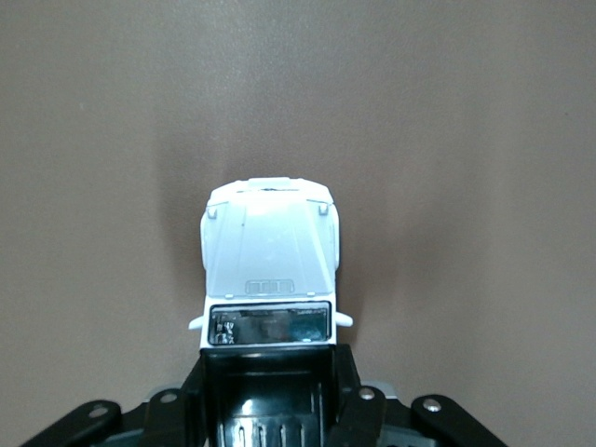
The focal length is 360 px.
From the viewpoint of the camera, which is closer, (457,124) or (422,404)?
(422,404)

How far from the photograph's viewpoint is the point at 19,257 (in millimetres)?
154

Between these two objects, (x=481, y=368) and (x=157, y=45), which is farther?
(x=481, y=368)

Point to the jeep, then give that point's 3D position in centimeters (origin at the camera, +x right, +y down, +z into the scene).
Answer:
[269,270], at (-1.1, 1.4, 12.2)

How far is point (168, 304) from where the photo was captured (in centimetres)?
15.9

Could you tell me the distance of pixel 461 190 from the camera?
0.503 ft

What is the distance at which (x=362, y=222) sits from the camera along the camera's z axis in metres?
0.15

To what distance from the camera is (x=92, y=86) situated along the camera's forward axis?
0.14m

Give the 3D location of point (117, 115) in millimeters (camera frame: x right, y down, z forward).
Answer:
(-74, -46, 145)

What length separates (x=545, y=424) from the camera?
17.4 centimetres

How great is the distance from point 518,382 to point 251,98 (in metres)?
0.18

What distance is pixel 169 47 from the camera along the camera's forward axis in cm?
14.1

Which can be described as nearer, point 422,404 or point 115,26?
point 422,404

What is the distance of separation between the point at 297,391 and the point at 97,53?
147 millimetres

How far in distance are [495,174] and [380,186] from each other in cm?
5.0

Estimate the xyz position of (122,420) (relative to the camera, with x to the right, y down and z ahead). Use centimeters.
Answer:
(-5.5, 6.0, 11.1)

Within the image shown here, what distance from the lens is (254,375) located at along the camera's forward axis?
0.381 feet

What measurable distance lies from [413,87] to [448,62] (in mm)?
17
